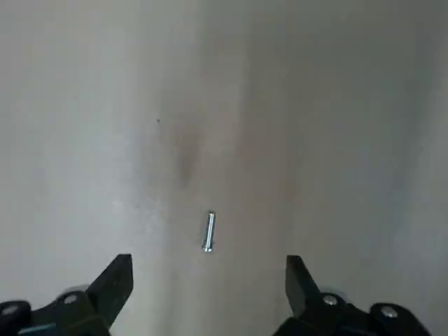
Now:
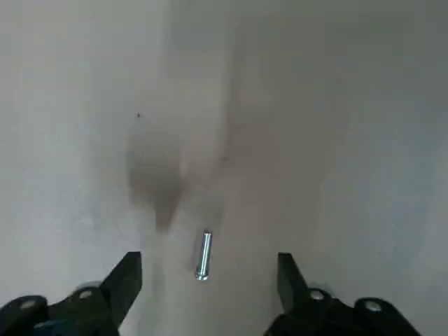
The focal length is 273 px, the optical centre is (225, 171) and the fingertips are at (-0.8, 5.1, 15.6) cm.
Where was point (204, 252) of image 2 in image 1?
[209, 228]
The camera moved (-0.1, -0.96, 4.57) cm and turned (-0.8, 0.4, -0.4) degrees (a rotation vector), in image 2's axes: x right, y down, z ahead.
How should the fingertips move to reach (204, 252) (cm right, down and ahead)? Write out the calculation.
Match in image 1: (209, 228)
Lens distortion: small
With the camera's turn undone = (209, 228) rotated by (0.8, -0.4, 0.4) degrees = (207, 224)
Shift in y = 224 − 252 = -28 px
Pixels from centre = 224 − 171 = 53 px
Depth = (focal length × move down − pixels from centre × move ahead) ÷ shift = (273 × (-0.96) − 53 × 4.57) ÷ (-28) = (-262.08 − 242.21) ÷ (-28) = -504.29 ÷ (-28) = 18.0 cm
Right of the camera = (x − centre x) × depth ÷ focal length = (204 − 225) × 18.0 ÷ 273 = -1.4 cm
Down from the camera = (y − centre y) × depth ÷ focal length = (252 − 171) × 18.0 ÷ 273 = 5.3 cm
From the fingertips = (right, down, depth) − fingertips = (-1.4, 5.3, 18.0) − (-0.8, 5.1, 15.6) = (-0.6, 0.2, 2.4) cm
If I closed now, would that point be between the fingertips? no
